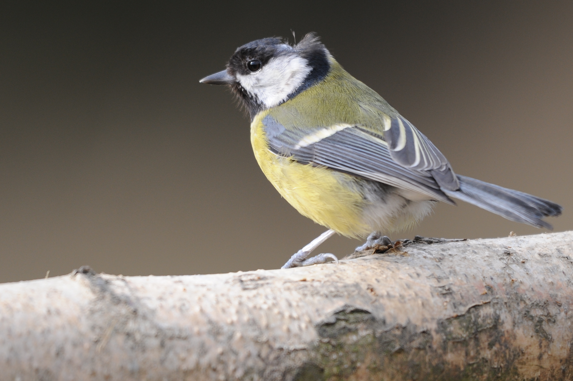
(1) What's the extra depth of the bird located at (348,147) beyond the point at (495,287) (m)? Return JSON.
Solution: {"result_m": 0.039}
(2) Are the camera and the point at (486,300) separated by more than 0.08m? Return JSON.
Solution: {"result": true}
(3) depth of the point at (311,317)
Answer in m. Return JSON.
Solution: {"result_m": 0.165}
